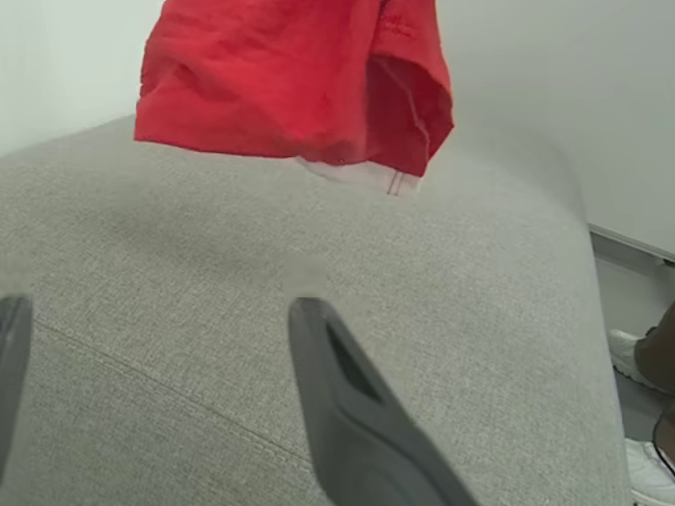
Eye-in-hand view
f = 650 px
If I'm looking through this camera, how far away is the grey seat at (435, 319) in meters? 0.466
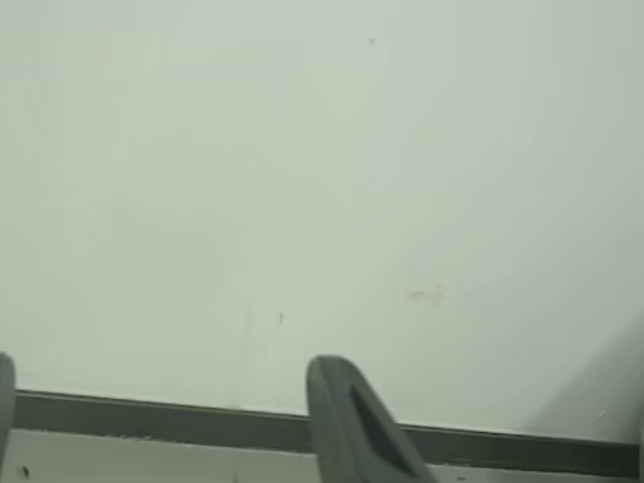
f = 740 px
If I'm looking through this camera, how far away is the surface at (282, 303) in meters? 0.684
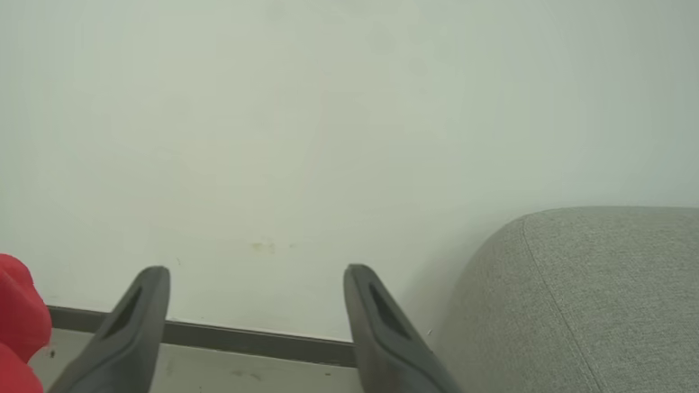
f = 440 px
If I'm looking through this camera, how far away is the surface at (82, 103) in meters? 0.532
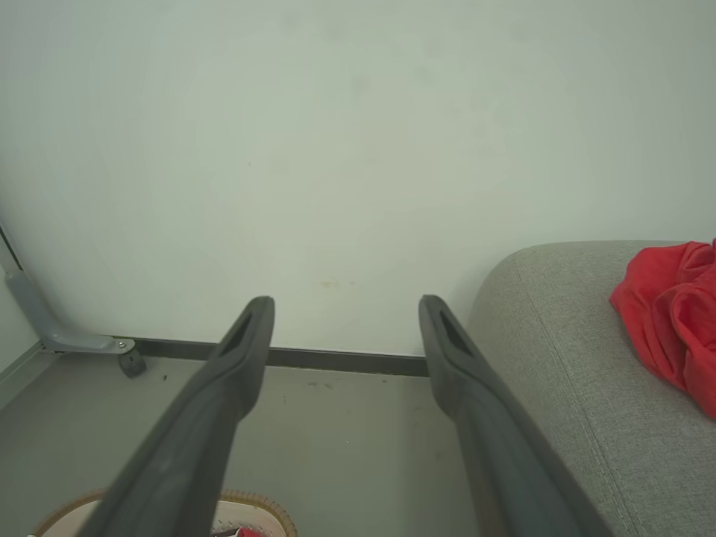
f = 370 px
If I'm looking through this camera, how far away is the surface at (262, 413) in meters? 0.676
